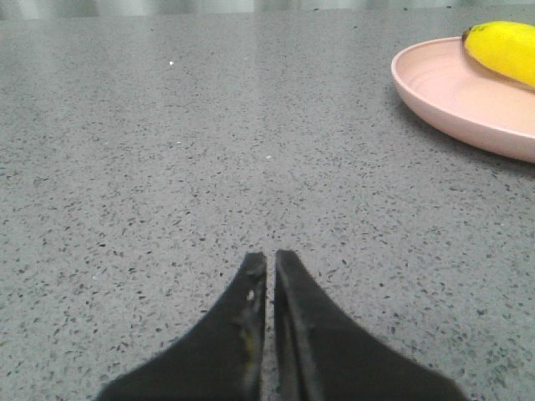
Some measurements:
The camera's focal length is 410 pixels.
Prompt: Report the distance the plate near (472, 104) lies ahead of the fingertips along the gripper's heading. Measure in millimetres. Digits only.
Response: 209

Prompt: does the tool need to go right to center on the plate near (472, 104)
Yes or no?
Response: Yes

